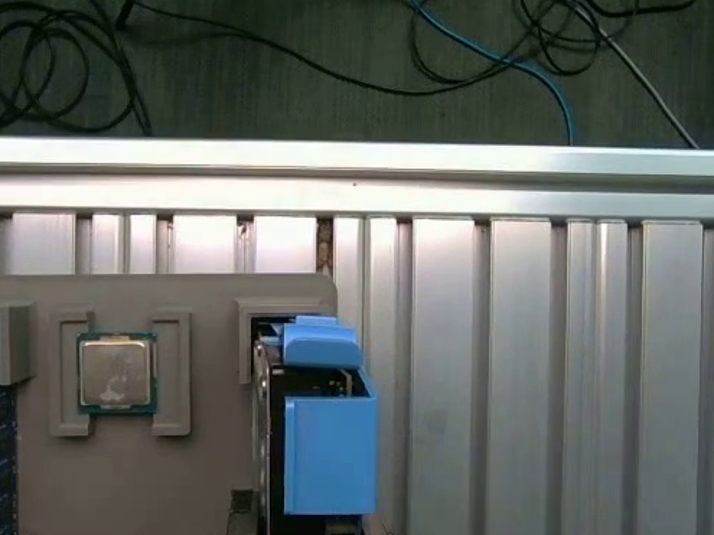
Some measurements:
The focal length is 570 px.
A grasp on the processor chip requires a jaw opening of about 3 cm.
